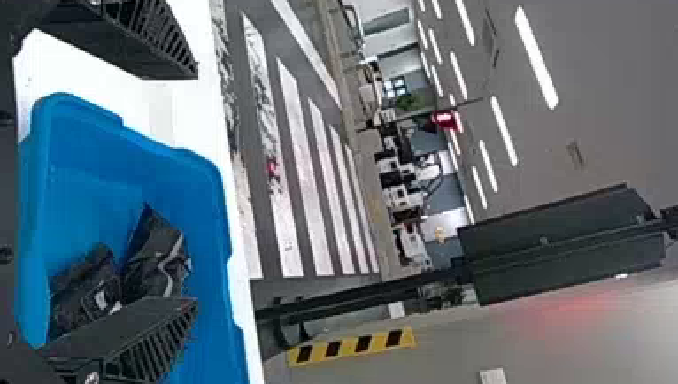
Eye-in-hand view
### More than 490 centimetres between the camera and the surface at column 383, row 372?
No

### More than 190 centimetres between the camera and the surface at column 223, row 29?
Yes

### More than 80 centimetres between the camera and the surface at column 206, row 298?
No

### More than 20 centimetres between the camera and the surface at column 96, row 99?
Yes

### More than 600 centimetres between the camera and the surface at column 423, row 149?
Yes

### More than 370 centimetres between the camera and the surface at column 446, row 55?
Yes

